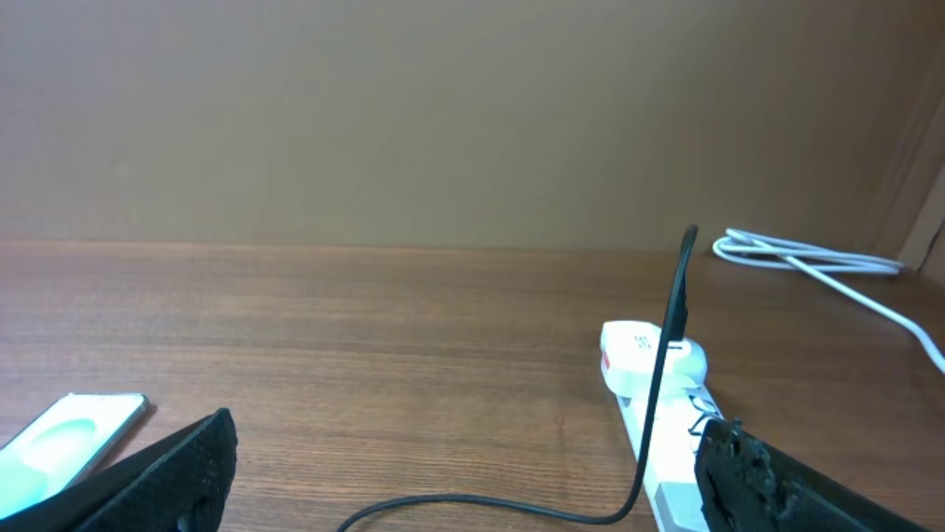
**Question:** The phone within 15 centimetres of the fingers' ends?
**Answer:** no

